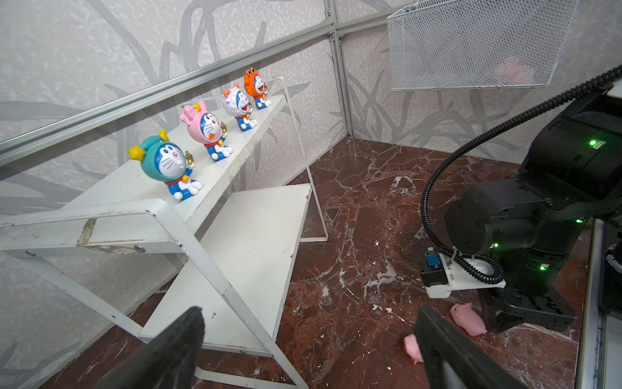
1. Which side edge of the image is the pink pig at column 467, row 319 not nearer to than the orange crab-hatted figurine, right or left?
left
2. If a cursor moved straight across the picture from right to left, would it pass the orange crab-hatted figurine before the pink pig?
no
